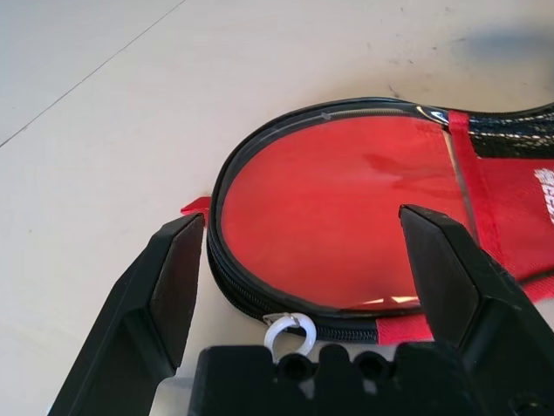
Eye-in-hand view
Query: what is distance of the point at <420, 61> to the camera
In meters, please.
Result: Roughly 0.328 meters.
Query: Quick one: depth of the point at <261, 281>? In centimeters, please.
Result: Roughly 20.4 centimeters.
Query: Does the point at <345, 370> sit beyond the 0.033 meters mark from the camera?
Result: Yep.
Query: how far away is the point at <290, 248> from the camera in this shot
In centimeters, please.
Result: Roughly 20.5 centimeters.
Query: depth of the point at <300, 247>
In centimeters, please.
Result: Roughly 20.3 centimeters.
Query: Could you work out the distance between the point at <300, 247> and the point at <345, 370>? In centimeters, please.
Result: Roughly 14.3 centimeters.
